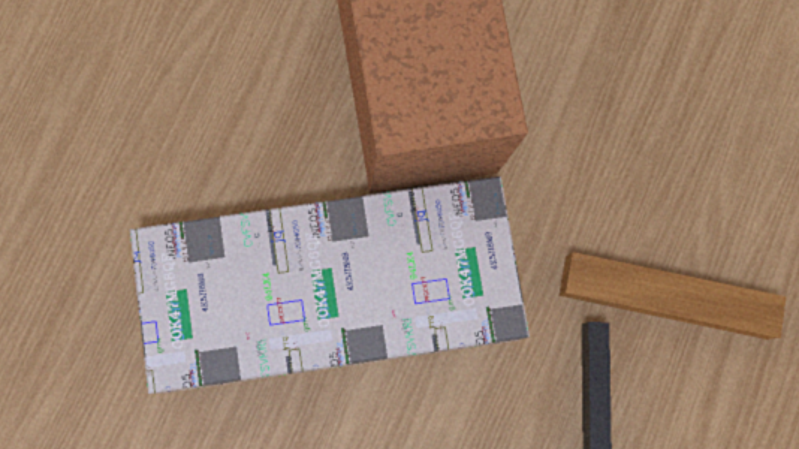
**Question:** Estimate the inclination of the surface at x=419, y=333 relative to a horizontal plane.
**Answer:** 0 degrees.

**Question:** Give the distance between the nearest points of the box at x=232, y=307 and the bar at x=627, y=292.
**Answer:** 0.022 m.

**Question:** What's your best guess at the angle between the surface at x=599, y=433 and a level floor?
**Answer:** 0 degrees.

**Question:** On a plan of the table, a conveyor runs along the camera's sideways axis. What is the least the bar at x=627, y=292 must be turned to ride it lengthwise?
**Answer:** 11 degrees.

